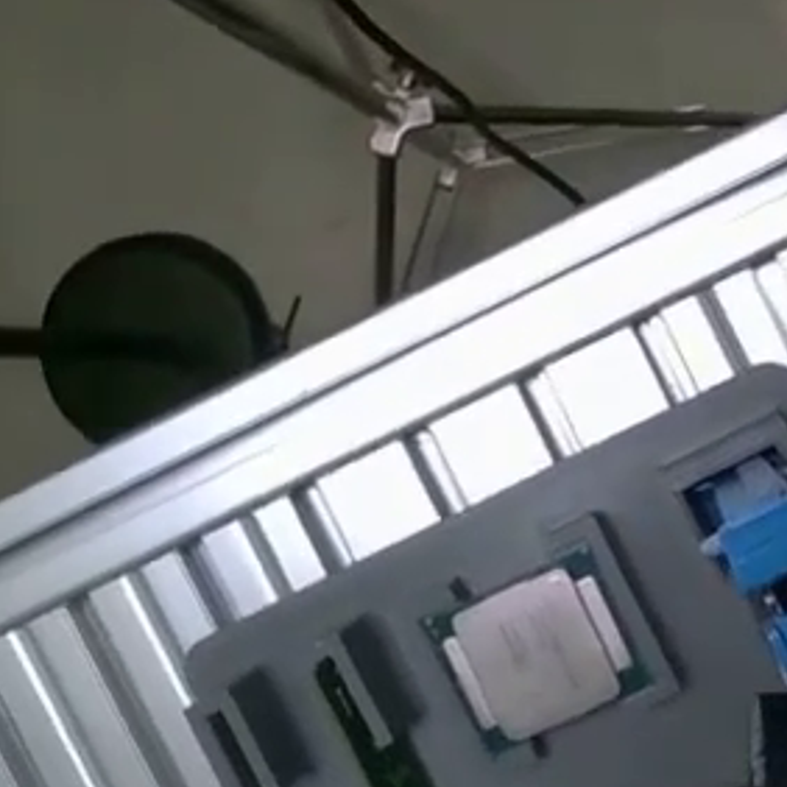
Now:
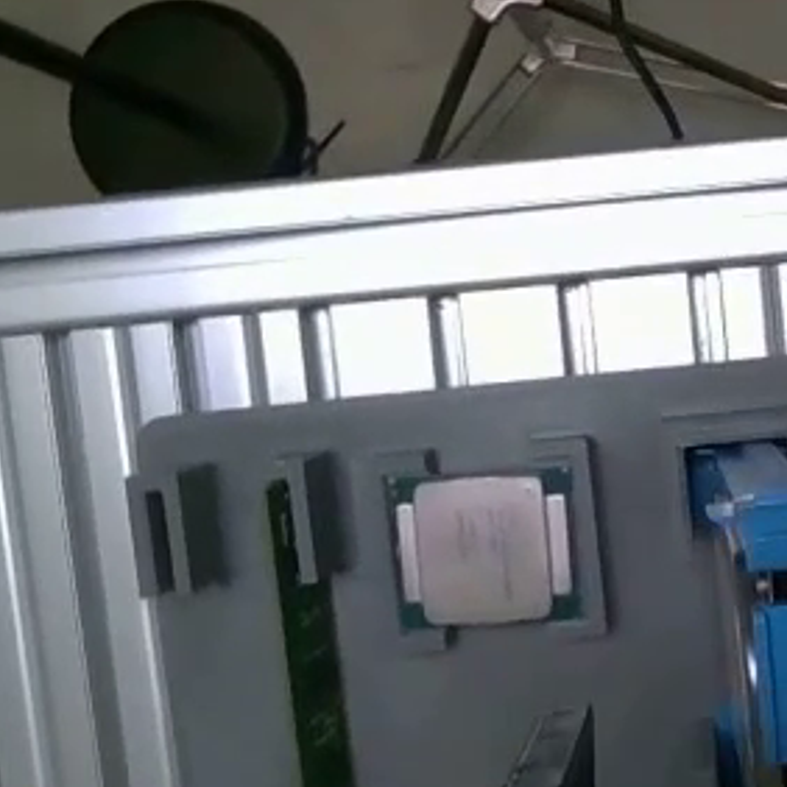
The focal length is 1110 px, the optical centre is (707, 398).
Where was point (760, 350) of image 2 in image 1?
[726, 371]
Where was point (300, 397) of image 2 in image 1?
[319, 575]
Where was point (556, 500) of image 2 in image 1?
[587, 583]
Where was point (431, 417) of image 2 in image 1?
[445, 548]
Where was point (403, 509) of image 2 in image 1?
[449, 644]
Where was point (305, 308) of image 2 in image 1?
[294, 491]
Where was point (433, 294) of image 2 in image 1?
[406, 434]
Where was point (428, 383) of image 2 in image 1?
[432, 517]
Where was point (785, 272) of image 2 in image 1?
[721, 290]
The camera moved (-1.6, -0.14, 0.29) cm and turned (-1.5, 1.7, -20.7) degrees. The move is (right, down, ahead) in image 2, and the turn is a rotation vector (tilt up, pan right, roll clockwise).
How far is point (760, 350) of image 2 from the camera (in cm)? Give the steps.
Same point in image 1: (726, 371)
Lens distortion: small
Without the rotation = (726, 371) rotated by (1.5, -1.7, 20.7) degrees = (707, 345)
Parallax in x = 707 - 760 = -53 px
Pixels from centre = 707 - 707 = 0 px
Depth = (focal length · move right - pixels from centre · move ahead) / parallax = (1110 · (-1.6) - 0 · 0.29) / (-53) = (-1776 - 0) / (-53) = -1776 / (-53) = 33.5 cm
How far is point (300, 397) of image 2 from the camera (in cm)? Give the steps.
Same point in image 1: (319, 575)
Lens distortion: small
Without the rotation = (319, 575) rotated by (1.5, -1.7, 20.7) degrees = (250, 392)
Parallax in x = 250 - 300 = -50 px
Pixels from centre = 250 - 707 = -457 px
Depth = (focal length · move right - pixels from centre · move ahead) / parallax = (1110 · (-1.6) - (-457) · 0.29) / (-50) = (-1776 - (-132.53)) / (-50) = -1643.47 / (-50) = 32.9 cm
